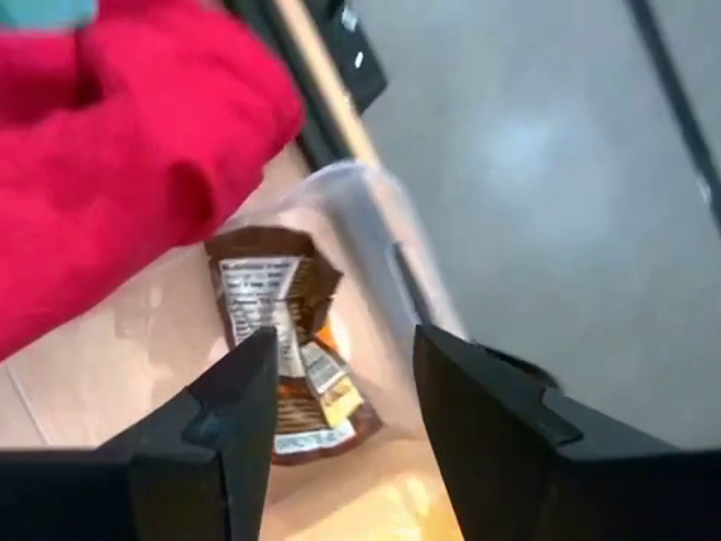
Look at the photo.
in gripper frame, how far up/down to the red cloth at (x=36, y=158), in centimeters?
Shift 3.5cm up.
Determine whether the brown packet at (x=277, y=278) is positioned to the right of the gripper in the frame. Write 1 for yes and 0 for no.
0
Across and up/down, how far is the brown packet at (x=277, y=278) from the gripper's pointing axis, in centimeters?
Shift 1.9cm left and 3.1cm down.
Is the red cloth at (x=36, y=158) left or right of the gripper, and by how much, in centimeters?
9.3cm left, roughly.
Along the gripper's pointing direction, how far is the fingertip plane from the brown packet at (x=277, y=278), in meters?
Around 0.125m forward.
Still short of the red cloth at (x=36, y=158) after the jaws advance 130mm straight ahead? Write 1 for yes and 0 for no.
0
